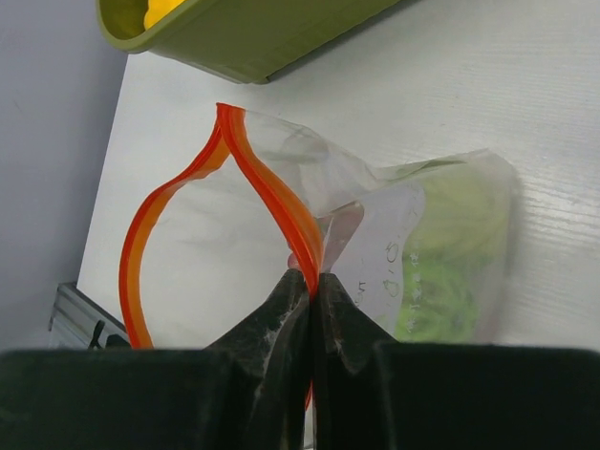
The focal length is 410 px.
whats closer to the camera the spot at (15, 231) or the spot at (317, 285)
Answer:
The spot at (317, 285)
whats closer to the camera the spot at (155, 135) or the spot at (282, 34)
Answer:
The spot at (282, 34)
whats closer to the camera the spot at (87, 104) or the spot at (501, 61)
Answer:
The spot at (501, 61)
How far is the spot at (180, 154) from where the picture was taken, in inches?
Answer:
22.7 in
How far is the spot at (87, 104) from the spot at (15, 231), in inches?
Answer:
8.9 in
